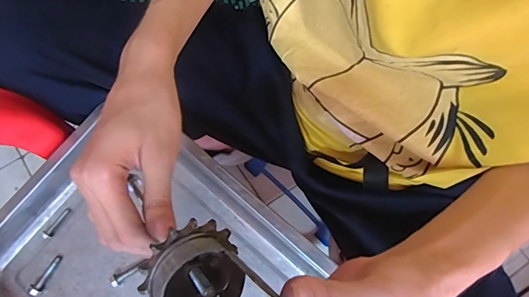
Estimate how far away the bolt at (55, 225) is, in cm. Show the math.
Endpoints: (43, 237), (71, 209)
True size ≈ 4.6 cm
Size in pixels = √((71 − 43)² + (237 − 209)²) = 40 px
Focal length ≈ 390 px
Depth = focal length × true size / size in pixels = 390 × 4.6 / 40 = 44.8 cm
